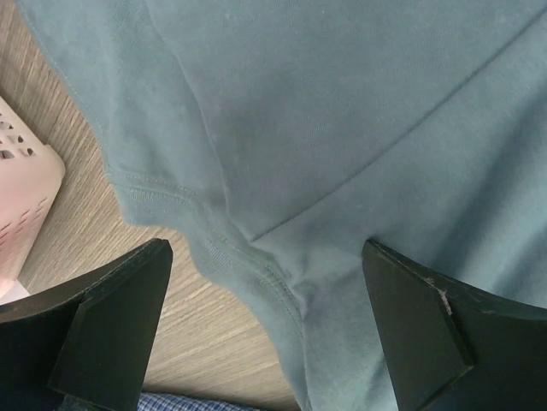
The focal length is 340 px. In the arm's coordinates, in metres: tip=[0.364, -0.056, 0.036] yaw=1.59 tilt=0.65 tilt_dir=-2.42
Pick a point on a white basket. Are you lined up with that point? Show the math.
White basket: pixel (31, 167)
Spot straight below the gripper: (282, 232)
Gap right in the picture ≈ -0.155 m
Gap up in the picture ≈ 0.019 m
Picture right, in the arm's axes = (cos(yaw), sin(yaw)) = (cos(1.59), sin(1.59)) = (-0.019, 1.000)
Picture up, in the arm's axes = (-sin(yaw), cos(yaw)) = (-1.000, -0.019)
Move = gap right × picture right + gap up × picture up = -0.155 × (-0.019, 1.000) + 0.019 × (-1.000, -0.019) = (-0.016, -0.155) m
New position = tip + move = (0.364, -0.056) + (-0.016, -0.155) = (0.348, -0.211) m
Length of the move = √((-0.016)² + (-0.155)²) = 0.156 m
Lined up (within 0.02 m)? 0.156 ≥ 0.02, so no
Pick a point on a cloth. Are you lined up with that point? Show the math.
Cloth: pixel (285, 132)
Spot straight below the gripper: (282, 232)
Gap right in the picture ≈ 0.000 m
Gap up in the picture ≈ 0.047 m
Picture right, in the arm's axes = (cos(yaw), sin(yaw)) = (cos(1.59), sin(1.59)) = (-0.019, 1.000)
Picture up, in the arm's axes = (-sin(yaw), cos(yaw)) = (-1.000, -0.019)
Move = gap right × picture right + gap up × picture up = 0.000 × (-0.019, 1.000) + 0.047 × (-1.000, -0.019) = (-0.047, -0.001) m
New position = tip + move = (0.364, -0.056) + (-0.047, -0.001) = (0.317, -0.057) m
Length of the move = √((-0.047)² + (-0.001)²) = 0.047 m
Lined up (within 0.02 m)? 0.047 ≥ 0.02, so no
